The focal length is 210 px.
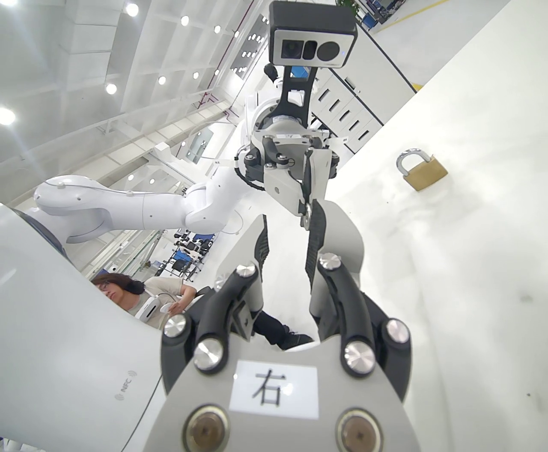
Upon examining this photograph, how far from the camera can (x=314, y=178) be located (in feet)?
0.490

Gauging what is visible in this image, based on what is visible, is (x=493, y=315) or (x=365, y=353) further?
(x=493, y=315)

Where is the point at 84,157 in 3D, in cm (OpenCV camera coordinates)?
(-355.4, -103.3, 352.1)

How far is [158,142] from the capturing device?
4609 millimetres

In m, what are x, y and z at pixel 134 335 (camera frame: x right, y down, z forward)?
(-0.243, 0.204, 0.327)

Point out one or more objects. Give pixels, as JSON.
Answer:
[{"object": "key", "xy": [305, 219]}]

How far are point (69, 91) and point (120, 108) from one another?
100.4cm

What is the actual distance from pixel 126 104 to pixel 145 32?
4.179 feet

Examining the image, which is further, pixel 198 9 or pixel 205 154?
pixel 205 154

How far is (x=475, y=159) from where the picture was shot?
229mm

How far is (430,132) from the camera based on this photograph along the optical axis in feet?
1.075

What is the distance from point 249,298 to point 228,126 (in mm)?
5931

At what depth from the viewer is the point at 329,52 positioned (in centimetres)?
14.8

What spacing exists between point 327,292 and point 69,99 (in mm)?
4407

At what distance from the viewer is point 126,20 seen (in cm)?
268.6

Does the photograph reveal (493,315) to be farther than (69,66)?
No

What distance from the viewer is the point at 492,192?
0.631ft

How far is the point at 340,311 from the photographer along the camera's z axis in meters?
0.068
